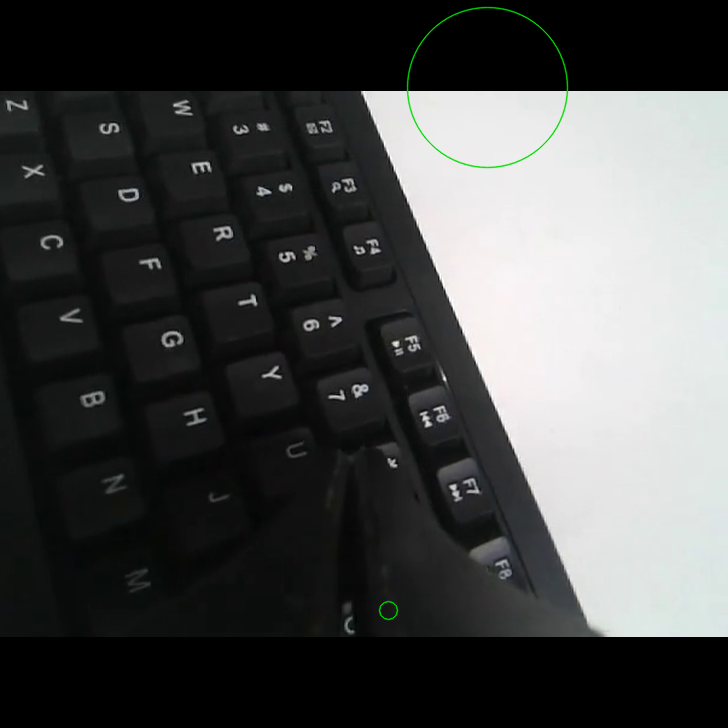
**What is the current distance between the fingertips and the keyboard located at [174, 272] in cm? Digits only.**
7.1

